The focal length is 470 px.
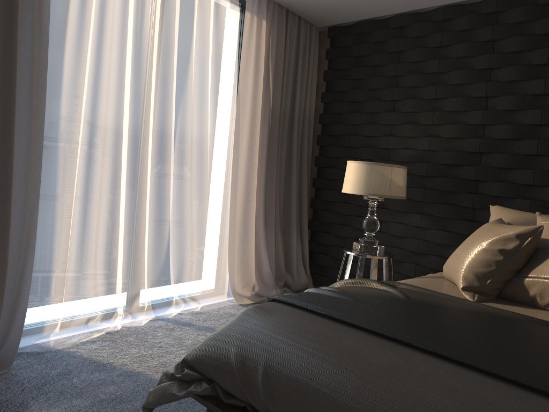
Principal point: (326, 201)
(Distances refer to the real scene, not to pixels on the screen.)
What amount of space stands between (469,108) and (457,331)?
2.23 meters

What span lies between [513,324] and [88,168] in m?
2.41

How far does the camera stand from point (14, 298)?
237 centimetres

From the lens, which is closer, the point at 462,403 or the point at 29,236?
the point at 462,403

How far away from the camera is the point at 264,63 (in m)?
3.87

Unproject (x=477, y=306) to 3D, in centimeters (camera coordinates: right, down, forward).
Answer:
(62, 43, 194)

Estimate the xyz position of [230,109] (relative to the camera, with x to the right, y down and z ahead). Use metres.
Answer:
(-0.74, -0.71, 3.67)

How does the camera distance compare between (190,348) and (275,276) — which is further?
(275,276)

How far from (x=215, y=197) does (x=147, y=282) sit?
808mm

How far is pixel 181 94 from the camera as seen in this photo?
3.27m

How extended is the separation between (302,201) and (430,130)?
1369 mm

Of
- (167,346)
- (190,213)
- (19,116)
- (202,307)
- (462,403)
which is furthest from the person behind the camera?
(202,307)

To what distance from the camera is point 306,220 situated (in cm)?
438

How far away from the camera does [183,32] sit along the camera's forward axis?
322cm

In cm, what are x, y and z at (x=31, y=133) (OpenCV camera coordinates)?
(-149, -34, 239)

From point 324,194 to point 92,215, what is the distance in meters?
2.07

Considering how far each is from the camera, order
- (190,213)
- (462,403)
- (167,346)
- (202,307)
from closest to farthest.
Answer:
(462,403)
(167,346)
(190,213)
(202,307)

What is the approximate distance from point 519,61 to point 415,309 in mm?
2192

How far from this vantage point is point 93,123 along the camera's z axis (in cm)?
275

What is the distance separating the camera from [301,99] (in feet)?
14.2

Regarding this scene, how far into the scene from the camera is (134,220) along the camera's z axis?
120 inches

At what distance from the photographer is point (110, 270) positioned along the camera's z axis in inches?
115

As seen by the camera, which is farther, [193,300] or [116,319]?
[193,300]
